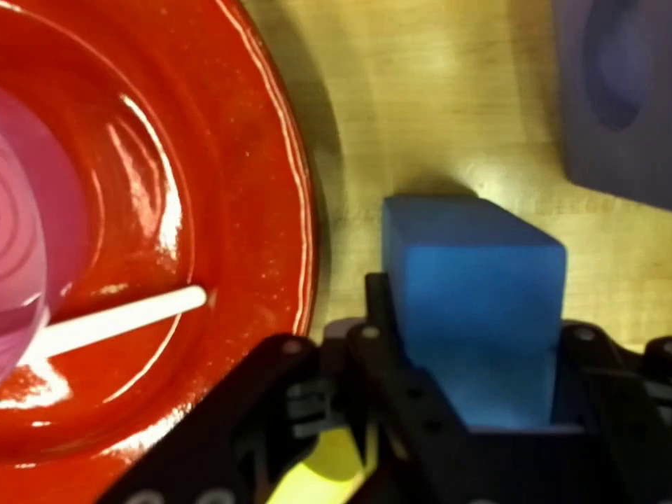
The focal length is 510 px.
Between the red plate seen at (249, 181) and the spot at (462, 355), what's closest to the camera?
The spot at (462, 355).
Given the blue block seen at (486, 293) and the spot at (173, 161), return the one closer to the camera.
The blue block seen at (486, 293).
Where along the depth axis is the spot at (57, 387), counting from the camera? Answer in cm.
Around 21.3 cm.
